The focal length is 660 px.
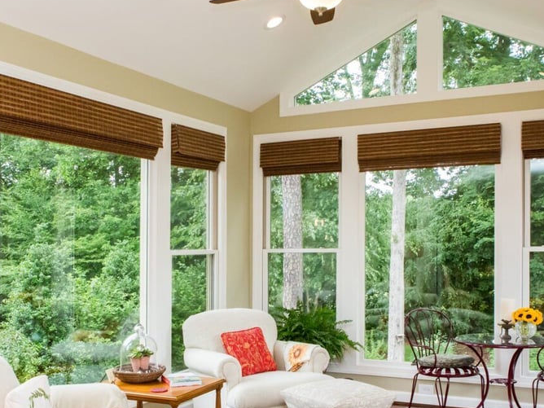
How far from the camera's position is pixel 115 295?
4.69 metres

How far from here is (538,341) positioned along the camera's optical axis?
4.85 metres

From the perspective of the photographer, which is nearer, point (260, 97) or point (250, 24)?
point (250, 24)

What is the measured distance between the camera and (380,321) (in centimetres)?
582

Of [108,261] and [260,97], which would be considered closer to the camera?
[108,261]

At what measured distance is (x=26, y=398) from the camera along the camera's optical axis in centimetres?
286

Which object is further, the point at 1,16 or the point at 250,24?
the point at 250,24

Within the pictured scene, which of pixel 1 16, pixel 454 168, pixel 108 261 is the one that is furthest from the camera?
pixel 454 168

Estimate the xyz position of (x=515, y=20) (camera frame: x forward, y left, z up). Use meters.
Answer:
(5.33, -1.89, 1.41)

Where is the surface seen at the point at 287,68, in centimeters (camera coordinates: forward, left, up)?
(592, -14, 118)

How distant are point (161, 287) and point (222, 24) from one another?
200 cm

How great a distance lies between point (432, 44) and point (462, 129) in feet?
2.55

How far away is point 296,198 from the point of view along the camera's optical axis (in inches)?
245

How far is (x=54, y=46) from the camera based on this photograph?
4153 millimetres

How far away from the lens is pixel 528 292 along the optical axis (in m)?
5.33

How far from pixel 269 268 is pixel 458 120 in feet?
6.99

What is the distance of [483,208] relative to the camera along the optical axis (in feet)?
18.1

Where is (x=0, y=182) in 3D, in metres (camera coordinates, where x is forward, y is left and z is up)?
(3.77, 1.56, 0.13)

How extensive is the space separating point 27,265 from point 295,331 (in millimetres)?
2468

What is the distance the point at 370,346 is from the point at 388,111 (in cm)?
207

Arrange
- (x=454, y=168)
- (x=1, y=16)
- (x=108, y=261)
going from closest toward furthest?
(x=1, y=16), (x=108, y=261), (x=454, y=168)

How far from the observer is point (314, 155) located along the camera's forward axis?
604cm

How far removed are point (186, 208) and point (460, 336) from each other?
2485mm
